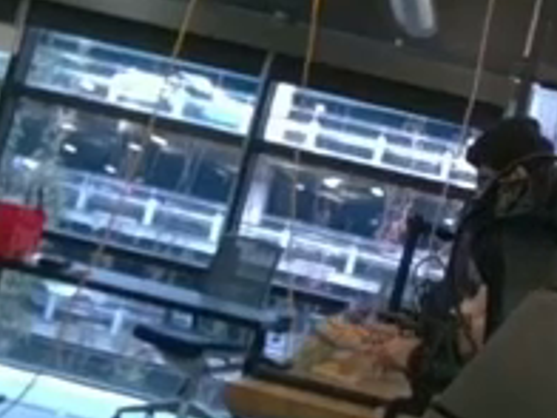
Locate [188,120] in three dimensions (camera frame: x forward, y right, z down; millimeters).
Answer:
(4934, -429, -454)

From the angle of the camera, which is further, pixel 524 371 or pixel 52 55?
pixel 52 55

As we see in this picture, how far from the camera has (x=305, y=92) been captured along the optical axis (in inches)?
190.04

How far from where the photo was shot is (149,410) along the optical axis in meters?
4.769

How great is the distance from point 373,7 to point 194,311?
177.4cm

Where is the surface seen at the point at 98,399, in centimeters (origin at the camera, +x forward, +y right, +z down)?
(484.6, -84.0, 92.7)

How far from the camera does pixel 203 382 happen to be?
4737 mm

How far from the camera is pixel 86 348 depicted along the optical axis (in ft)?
16.132

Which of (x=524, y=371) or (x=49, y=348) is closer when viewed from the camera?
(x=524, y=371)

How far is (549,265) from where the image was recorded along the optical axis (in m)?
0.747

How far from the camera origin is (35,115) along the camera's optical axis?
5122mm

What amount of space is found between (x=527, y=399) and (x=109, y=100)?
5077 mm

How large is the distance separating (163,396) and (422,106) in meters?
1.922

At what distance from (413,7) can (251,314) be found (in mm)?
1675

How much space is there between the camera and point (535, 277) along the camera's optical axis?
0.754 metres

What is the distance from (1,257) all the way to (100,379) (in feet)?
2.679

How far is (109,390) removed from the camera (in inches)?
191.49

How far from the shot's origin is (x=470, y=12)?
4.676 m

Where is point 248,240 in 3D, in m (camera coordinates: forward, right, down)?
(4.793, -0.125, 0.155)

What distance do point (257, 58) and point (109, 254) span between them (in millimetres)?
1236
